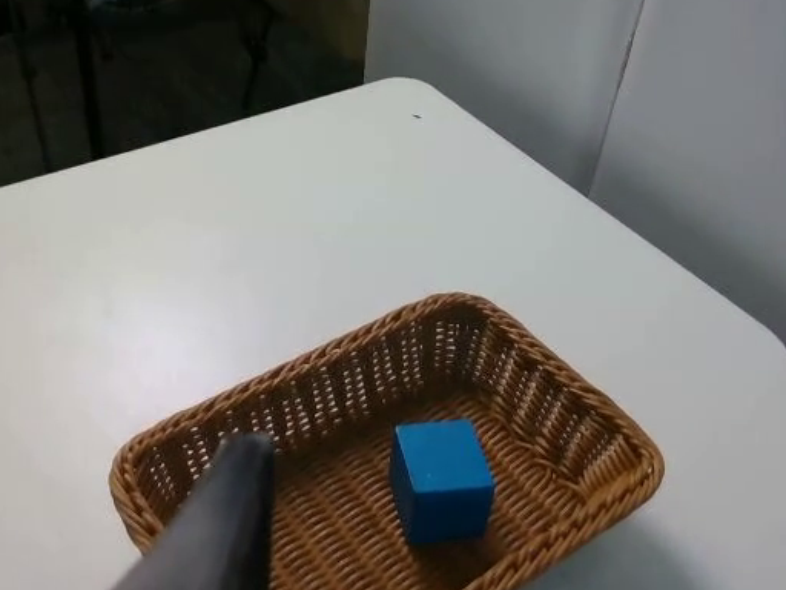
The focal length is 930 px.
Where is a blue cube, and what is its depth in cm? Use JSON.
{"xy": [441, 477], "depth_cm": 54.7}
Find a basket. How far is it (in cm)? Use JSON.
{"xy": [574, 464], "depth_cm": 61.7}
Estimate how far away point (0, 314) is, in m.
0.72
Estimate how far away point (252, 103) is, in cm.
254.1
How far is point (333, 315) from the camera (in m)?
0.74
